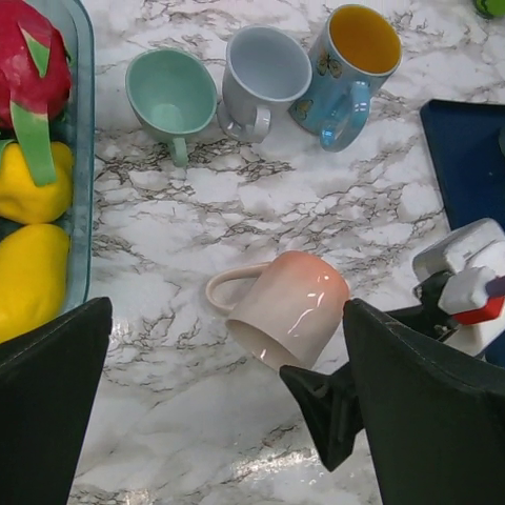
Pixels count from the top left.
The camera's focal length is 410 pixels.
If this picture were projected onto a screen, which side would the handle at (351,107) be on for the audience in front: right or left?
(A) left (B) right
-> B
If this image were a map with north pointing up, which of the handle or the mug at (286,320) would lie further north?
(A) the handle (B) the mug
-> A
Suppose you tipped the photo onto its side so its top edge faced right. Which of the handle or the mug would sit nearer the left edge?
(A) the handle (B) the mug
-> B
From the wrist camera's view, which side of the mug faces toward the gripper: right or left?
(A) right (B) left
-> B
